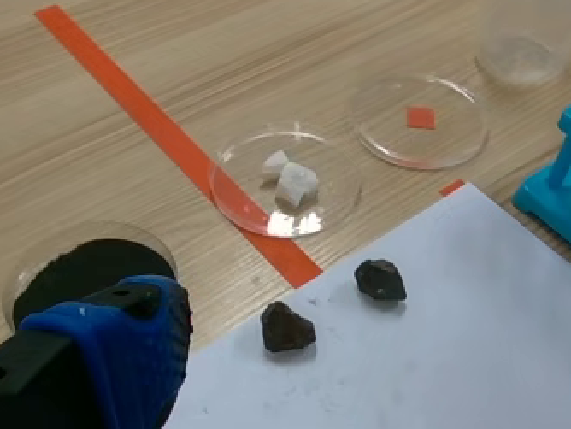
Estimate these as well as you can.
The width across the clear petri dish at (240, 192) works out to 9 cm.
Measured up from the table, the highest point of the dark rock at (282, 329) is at 2 cm.
